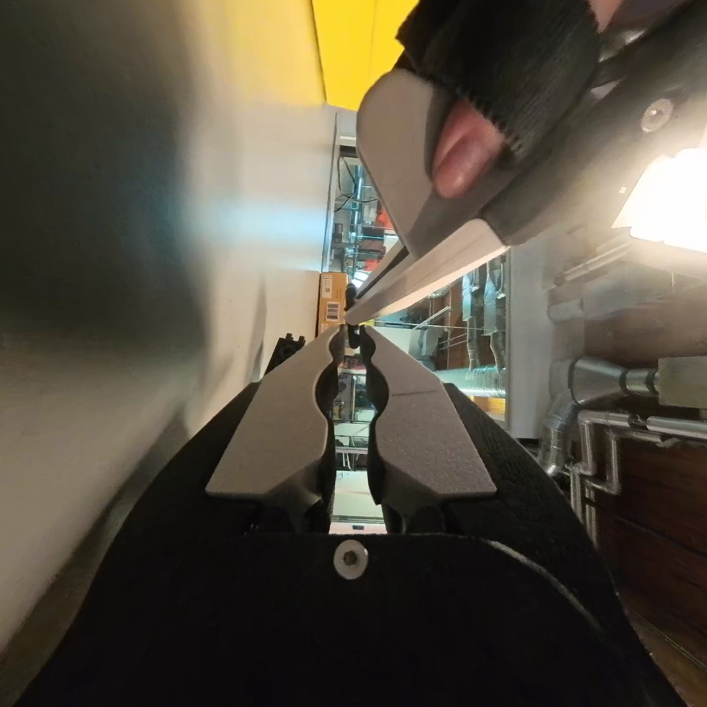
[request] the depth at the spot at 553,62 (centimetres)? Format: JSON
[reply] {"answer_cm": 6.6}
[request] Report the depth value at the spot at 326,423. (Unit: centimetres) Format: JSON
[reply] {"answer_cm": 8.1}
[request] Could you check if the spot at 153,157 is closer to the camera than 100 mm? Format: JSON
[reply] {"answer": true}
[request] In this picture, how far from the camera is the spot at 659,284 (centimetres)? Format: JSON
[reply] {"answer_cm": 196.5}
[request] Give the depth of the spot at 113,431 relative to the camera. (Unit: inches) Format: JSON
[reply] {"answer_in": 2.5}
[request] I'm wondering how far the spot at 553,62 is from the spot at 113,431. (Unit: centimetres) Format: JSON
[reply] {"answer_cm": 12.5}
